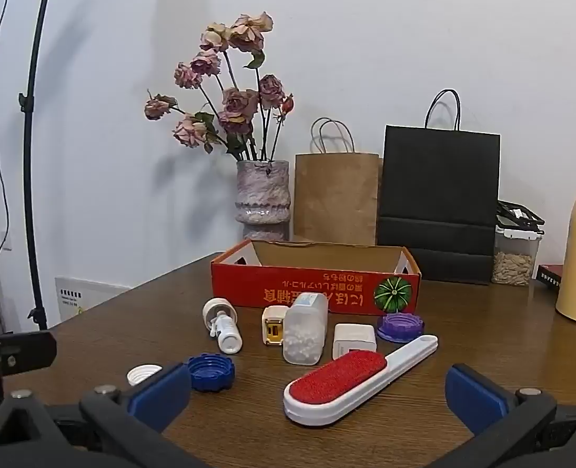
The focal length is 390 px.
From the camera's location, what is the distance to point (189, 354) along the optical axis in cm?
45.2

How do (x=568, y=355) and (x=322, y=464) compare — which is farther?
(x=568, y=355)

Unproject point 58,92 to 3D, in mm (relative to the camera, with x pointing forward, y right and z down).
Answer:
(1222, -866, -550)

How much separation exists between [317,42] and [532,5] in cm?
57.2

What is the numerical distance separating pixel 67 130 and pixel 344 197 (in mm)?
1035

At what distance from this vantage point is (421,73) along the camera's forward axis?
85.2 centimetres

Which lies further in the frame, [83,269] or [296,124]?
[83,269]

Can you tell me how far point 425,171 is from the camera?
0.785 meters

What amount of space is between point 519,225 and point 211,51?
0.751m

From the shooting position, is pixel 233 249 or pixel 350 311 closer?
pixel 350 311

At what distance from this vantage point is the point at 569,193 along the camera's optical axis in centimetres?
77.3

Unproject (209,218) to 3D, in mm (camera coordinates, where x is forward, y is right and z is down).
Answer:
(1085, -220, -46)

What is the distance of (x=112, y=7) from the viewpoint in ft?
3.608

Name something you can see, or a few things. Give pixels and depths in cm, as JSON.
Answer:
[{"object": "red lint brush", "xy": [355, 384], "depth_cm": 33.6}, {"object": "purple cap", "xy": [400, 326], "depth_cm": 48.5}]

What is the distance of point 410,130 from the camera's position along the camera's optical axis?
2.588ft

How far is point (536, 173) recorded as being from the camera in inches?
31.34

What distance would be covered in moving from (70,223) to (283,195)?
0.865 m

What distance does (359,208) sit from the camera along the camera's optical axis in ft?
2.870
